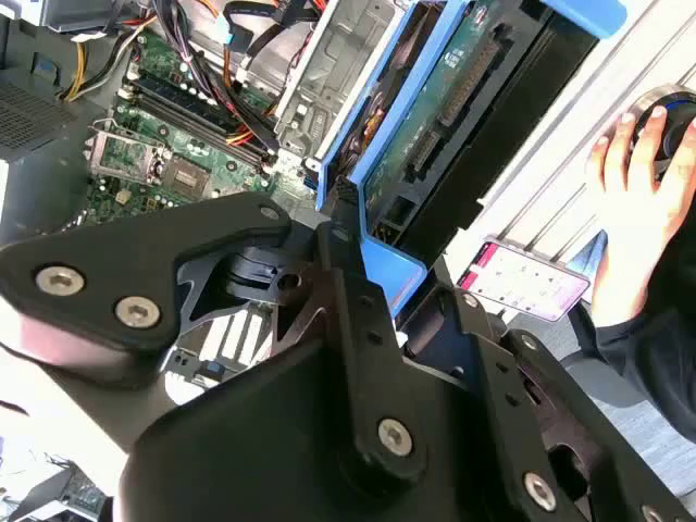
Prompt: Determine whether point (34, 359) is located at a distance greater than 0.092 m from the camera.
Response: No.

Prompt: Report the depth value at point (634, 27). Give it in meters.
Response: Approximately 0.398 m.

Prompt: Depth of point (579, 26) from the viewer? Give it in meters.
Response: Approximately 0.101 m.

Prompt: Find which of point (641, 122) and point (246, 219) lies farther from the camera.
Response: Point (641, 122).

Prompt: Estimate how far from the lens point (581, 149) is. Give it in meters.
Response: Approximately 0.459 m.

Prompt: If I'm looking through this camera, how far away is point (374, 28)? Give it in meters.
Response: Approximately 0.391 m.

